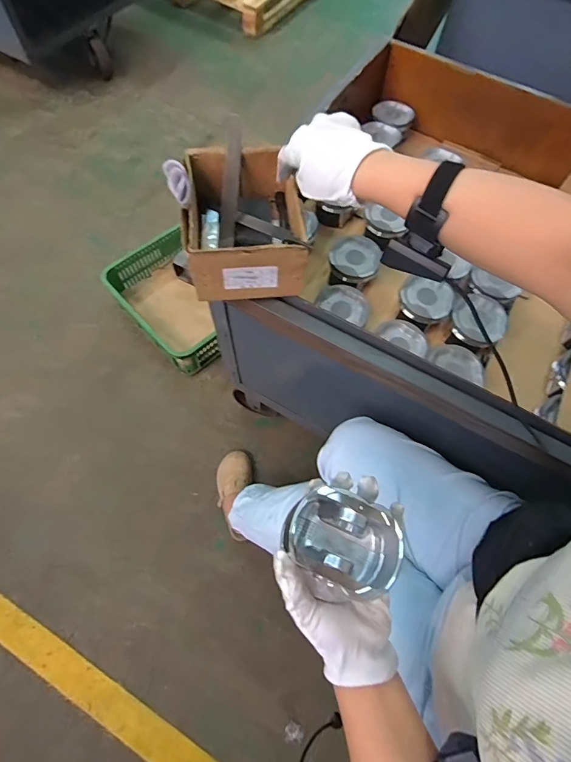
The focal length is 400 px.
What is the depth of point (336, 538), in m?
0.312
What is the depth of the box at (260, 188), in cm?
53.9
